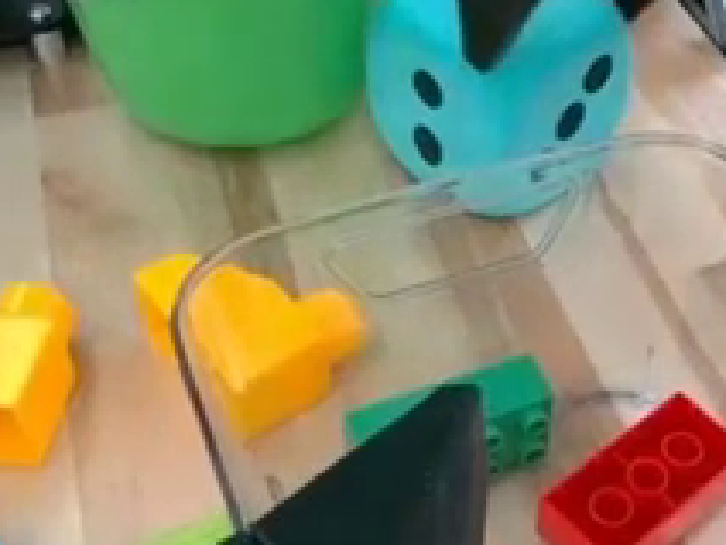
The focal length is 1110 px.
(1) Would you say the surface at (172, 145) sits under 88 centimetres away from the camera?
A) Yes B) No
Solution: A) Yes
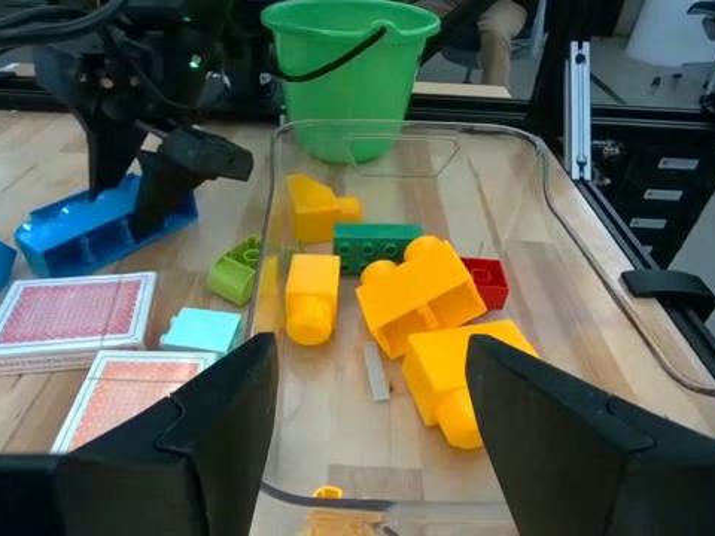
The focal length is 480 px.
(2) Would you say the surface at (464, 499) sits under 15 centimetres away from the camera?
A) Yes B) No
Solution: B) No
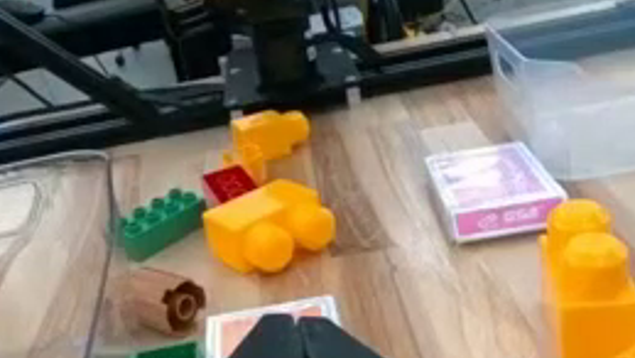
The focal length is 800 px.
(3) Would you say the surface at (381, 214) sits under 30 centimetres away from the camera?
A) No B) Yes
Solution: A) No
